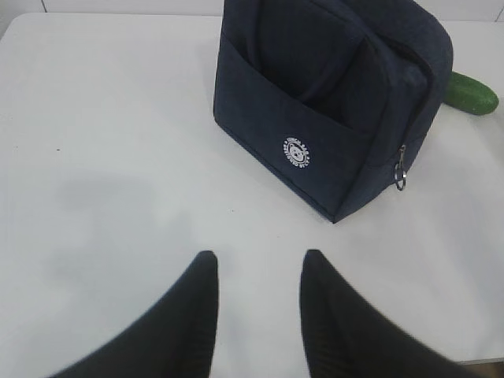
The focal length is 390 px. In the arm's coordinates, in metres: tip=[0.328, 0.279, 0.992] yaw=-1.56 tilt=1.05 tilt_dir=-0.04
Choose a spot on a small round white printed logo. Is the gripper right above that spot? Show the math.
Small round white printed logo: at (297, 152)
Where the gripper would land: below the image
Offset right in the image: about 0.055 m
Offset up in the image: about 0.206 m
Image right, in the arm's axes = (cos(yaw), sin(yaw)) = (cos(-1.56), sin(-1.56)) = (0.011, -1.000)
Image up, in the arm's axes = (-sin(yaw), cos(yaw)) = (1.000, 0.011)
Move = offset right * image right + offset up * image up = 0.055 * (0.011, -1.000) + 0.206 * (1.000, 0.011) = (0.207, -0.053) m
New position = tip + move = (0.328, 0.279) + (0.207, -0.053) = (0.535, 0.226) m
Length of the move = sqrt(0.207^2 + (-0.053)^2) = 0.214 m
Lined up (within 0.02 m)? 0.214 >= 0.02, so no
